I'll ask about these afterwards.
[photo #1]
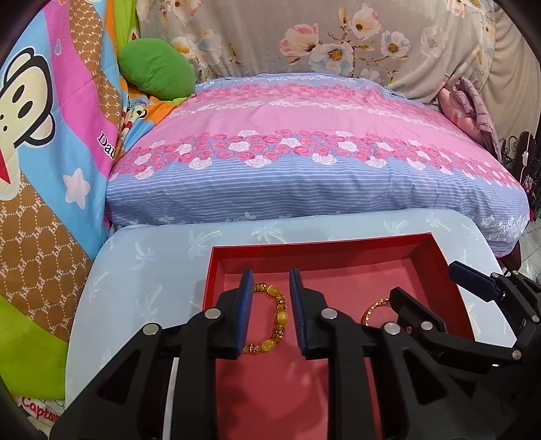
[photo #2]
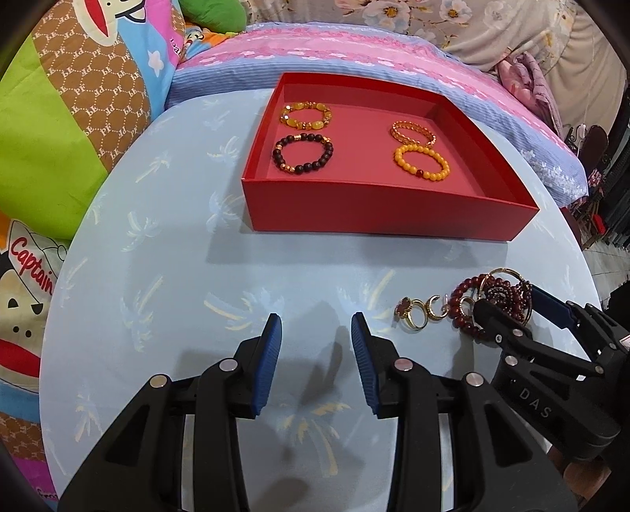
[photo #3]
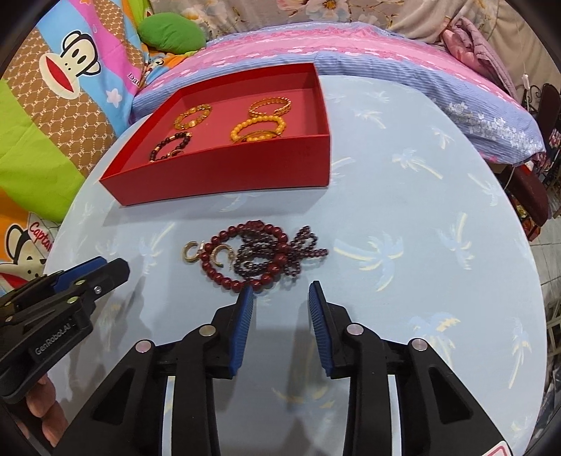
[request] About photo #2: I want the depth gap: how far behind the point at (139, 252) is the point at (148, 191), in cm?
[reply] 3.6 centimeters
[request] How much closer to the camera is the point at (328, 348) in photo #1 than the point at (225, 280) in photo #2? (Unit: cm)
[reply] 8.9 centimeters
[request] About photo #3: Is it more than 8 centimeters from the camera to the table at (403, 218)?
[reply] yes
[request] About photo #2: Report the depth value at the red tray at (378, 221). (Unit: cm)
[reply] 16.2 centimeters
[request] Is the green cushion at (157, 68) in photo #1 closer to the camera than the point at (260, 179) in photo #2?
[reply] no
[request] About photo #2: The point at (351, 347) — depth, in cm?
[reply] 13.5 centimeters
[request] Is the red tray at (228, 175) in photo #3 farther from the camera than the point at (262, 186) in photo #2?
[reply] yes
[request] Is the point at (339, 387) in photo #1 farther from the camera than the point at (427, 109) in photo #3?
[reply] no
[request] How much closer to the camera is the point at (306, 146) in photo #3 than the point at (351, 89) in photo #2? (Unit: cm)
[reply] 13.5 centimeters
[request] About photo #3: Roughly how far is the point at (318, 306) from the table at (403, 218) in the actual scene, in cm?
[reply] 10.7 centimeters
